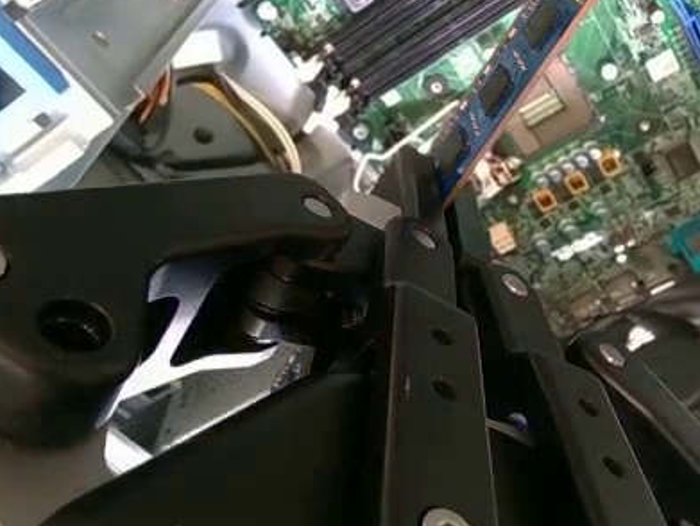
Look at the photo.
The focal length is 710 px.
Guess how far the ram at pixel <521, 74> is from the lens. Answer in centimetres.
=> 13.0
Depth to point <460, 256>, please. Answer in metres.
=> 0.125
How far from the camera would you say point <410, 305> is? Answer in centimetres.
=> 9.5
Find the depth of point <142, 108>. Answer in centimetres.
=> 29.8
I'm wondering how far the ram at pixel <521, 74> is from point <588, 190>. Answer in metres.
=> 0.247
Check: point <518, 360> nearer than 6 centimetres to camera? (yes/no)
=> no
